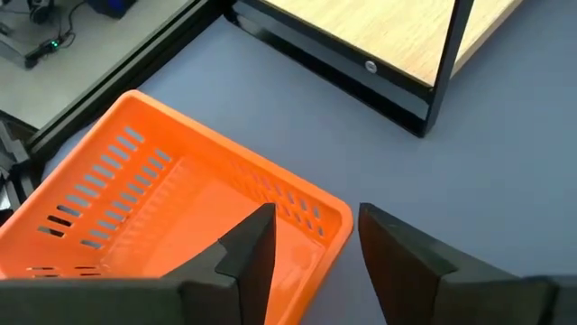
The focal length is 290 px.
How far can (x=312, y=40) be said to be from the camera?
0.183 m

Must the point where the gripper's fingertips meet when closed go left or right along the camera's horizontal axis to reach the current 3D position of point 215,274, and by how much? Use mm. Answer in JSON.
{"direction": "left", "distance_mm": 25}

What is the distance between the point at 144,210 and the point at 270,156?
0.309 feet

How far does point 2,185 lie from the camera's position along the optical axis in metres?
0.225

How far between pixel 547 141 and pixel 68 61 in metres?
2.629

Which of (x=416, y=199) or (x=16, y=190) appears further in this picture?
(x=16, y=190)

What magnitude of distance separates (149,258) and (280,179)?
0.384 feet

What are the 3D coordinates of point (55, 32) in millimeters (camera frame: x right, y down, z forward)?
(-1822, -1030, 2234)

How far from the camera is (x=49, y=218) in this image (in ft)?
0.530

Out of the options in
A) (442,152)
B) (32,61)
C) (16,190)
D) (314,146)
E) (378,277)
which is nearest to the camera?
(378,277)

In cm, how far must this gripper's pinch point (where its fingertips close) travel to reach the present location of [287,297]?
6.9

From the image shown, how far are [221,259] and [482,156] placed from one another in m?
0.155

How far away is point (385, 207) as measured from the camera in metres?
0.162

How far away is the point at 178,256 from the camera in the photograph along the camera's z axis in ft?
0.590

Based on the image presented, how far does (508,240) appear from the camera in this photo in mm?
140

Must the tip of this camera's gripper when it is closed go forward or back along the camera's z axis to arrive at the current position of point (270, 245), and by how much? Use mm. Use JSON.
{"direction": "back", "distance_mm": 19}

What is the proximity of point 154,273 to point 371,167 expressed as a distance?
0.147 metres

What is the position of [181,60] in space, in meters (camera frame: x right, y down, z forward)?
(-0.097, -0.094, 0.259)

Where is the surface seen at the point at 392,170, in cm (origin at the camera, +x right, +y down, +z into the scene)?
(5.9, 0.3, 16.9)

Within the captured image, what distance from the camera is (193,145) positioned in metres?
0.173

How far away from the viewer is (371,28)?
0.159 meters

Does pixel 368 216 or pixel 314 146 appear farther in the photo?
pixel 314 146

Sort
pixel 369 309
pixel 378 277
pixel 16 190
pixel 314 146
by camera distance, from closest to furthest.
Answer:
pixel 378 277 → pixel 369 309 → pixel 314 146 → pixel 16 190

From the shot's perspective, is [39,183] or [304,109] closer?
[304,109]

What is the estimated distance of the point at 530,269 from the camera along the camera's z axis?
0.133 metres

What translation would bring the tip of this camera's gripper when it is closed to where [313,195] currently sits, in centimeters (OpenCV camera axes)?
(-0.1, -0.7, 0.6)

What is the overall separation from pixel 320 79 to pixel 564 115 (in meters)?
0.142
